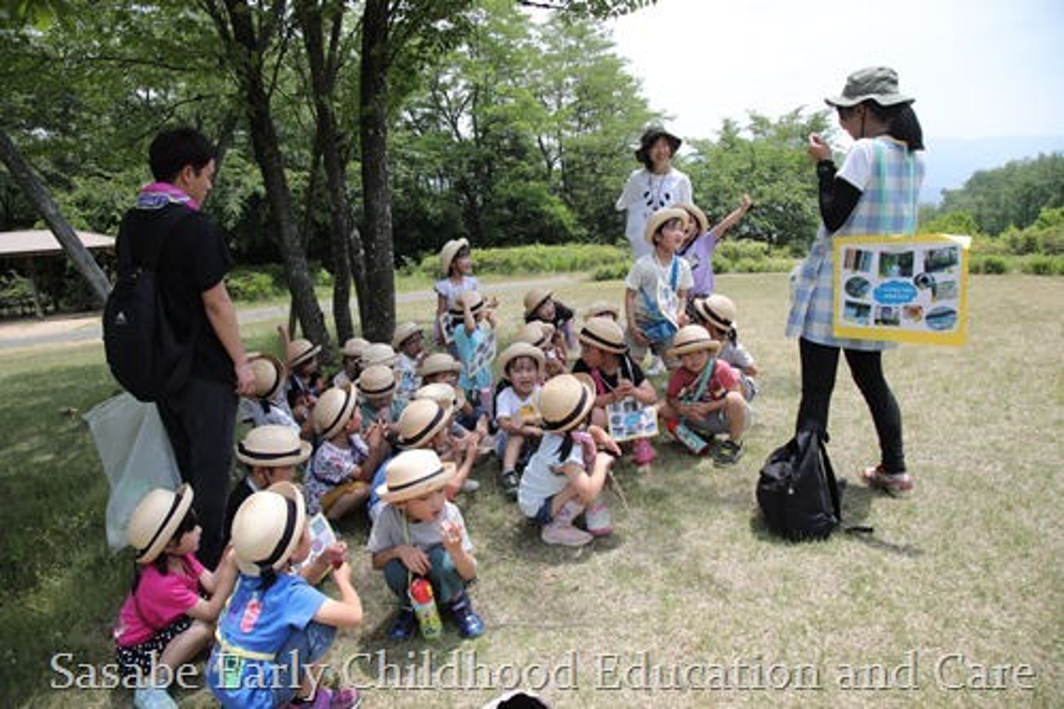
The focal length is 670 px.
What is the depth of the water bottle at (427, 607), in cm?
301.8
